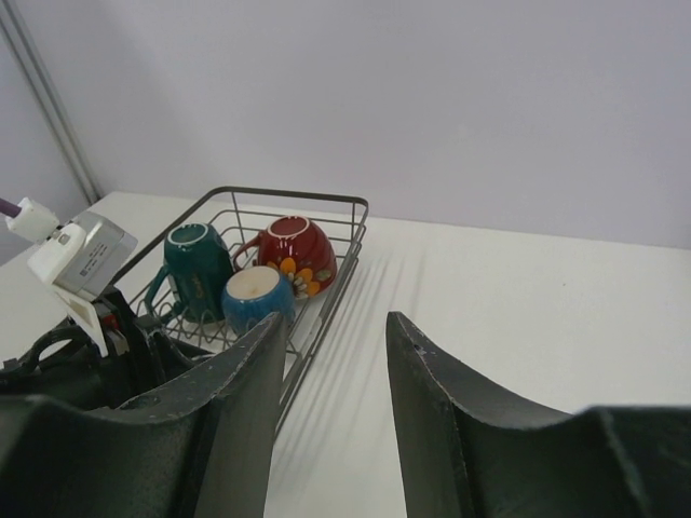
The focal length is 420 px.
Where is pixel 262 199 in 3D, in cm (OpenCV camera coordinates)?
(-15.7, -12.1, 80.6)

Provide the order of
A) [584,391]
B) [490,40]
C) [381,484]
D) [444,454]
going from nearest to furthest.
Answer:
[444,454]
[381,484]
[584,391]
[490,40]

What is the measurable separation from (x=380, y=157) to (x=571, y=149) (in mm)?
275

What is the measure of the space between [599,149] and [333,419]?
49.8cm

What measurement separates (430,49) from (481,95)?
3.67 inches

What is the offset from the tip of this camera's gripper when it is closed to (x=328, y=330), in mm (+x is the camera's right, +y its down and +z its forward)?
(-18, 67, 393)

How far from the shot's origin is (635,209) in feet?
1.99

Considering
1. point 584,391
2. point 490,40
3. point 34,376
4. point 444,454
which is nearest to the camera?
point 444,454

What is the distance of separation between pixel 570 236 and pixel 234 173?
1.926ft

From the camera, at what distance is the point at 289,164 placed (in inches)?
29.07

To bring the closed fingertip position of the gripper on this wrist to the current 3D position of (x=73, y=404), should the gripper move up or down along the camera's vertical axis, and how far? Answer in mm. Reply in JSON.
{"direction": "down", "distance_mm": 59}

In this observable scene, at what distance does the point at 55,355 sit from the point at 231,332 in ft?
0.97

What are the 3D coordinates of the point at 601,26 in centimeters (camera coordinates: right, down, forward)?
(30.1, -27.8, 49.1)

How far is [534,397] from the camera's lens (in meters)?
0.44

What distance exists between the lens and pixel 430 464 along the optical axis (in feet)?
0.25

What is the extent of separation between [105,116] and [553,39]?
30.23 inches

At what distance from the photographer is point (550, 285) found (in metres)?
0.58

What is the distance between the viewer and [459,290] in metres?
0.58

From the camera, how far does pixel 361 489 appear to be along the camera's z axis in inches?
15.03

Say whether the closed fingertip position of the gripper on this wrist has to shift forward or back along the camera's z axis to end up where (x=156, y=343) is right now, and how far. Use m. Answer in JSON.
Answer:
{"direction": "forward", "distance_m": 0.090}

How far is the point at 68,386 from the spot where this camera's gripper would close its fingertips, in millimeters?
184

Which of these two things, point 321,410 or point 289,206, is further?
point 289,206

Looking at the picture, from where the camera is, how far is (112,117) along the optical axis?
795mm

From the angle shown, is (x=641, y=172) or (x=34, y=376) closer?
(x=34, y=376)

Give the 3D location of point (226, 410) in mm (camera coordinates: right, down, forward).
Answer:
(-20, 25, 72)

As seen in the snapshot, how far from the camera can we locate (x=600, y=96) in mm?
534

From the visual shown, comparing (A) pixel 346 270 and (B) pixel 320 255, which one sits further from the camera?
(A) pixel 346 270
